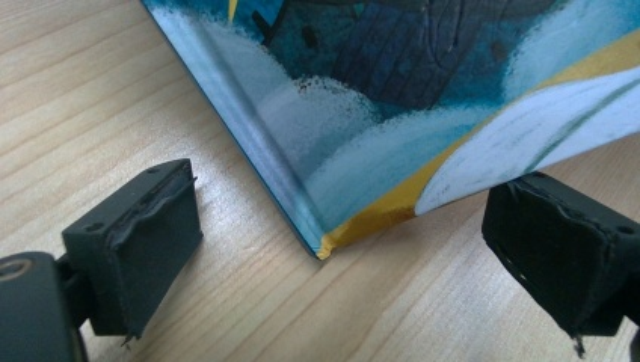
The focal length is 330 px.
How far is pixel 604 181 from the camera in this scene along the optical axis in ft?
0.44

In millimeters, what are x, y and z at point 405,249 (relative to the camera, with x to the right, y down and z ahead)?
(28, 23, 109)

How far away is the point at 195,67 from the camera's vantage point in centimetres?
9.1

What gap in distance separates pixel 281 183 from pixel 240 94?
2.8 centimetres

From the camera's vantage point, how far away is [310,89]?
0.281ft

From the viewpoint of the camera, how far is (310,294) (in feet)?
0.33

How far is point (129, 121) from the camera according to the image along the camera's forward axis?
0.10 metres

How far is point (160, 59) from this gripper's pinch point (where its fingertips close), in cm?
7.9

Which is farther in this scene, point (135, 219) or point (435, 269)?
point (435, 269)

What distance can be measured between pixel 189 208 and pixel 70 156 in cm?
4.7

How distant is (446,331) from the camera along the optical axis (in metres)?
0.10

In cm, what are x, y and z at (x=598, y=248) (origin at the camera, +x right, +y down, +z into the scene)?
(5.1, 1.2, 6.0)

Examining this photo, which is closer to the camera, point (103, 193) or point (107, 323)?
point (107, 323)

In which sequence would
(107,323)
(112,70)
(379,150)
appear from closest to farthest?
1. (107,323)
2. (379,150)
3. (112,70)

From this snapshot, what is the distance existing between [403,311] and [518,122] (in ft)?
0.21

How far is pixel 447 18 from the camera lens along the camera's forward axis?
0.236 ft

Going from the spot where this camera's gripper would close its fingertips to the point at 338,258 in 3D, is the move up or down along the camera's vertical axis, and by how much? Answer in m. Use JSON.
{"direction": "down", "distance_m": 0.023}

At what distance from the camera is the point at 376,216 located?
0.10 m

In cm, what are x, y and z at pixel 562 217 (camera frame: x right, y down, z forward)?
(4.9, 0.7, 6.6)

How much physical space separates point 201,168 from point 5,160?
5.4cm

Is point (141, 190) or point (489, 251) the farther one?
point (489, 251)

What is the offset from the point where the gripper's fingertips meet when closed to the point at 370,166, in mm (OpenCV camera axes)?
(4, -6, -21)

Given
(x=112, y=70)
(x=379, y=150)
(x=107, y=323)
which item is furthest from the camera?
(x=112, y=70)

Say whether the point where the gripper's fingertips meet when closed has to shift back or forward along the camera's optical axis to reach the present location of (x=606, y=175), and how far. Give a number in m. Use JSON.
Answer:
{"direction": "forward", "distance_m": 0.024}

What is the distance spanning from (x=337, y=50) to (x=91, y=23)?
0.09 metres

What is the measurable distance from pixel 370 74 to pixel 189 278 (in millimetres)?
75

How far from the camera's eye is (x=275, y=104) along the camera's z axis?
90 mm
